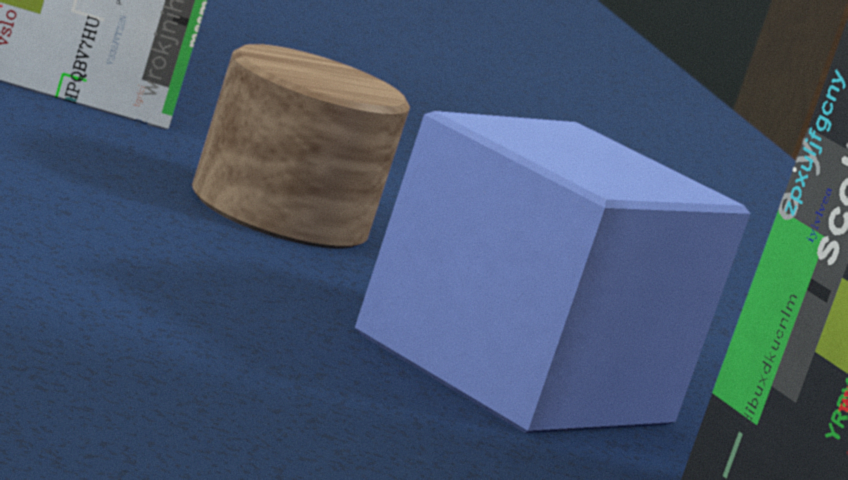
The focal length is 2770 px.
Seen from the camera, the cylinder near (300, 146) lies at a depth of 621 mm.
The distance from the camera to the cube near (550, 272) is 542 mm.
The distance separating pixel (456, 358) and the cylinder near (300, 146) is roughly 85 mm.
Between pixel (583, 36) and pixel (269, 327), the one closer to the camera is pixel (269, 327).
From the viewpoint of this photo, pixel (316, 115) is 619 mm away.
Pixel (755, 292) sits 516 mm from the camera.
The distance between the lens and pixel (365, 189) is 631 mm.
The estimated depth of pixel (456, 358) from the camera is 557 mm.
